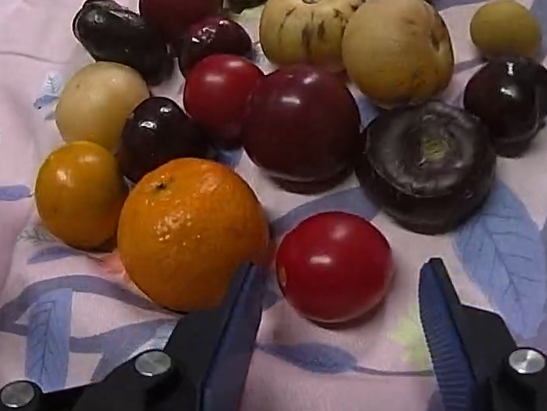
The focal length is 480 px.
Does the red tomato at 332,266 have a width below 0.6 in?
Nope
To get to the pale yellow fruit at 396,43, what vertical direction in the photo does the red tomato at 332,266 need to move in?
up
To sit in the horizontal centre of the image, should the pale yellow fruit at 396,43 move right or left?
left
